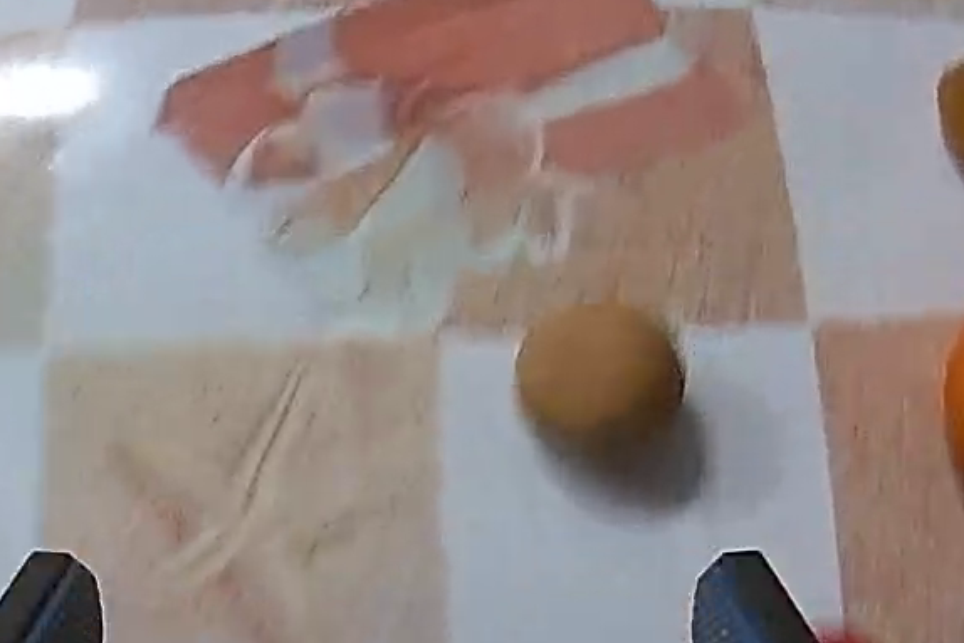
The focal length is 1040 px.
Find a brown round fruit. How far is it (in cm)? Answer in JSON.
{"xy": [597, 365], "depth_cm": 14.8}
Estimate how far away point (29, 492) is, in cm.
16.2
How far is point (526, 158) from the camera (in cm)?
18.0
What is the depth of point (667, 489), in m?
0.16
